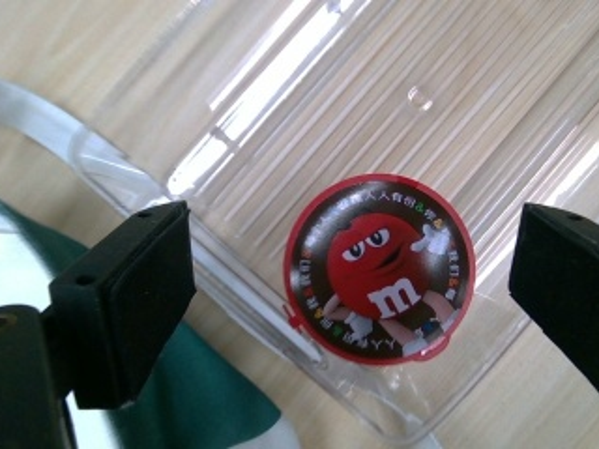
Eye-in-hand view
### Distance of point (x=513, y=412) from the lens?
20.5cm

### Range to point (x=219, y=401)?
17.1cm

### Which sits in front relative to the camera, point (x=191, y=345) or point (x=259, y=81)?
point (x=191, y=345)

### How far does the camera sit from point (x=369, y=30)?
21.8cm

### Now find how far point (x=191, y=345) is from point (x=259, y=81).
13.9cm

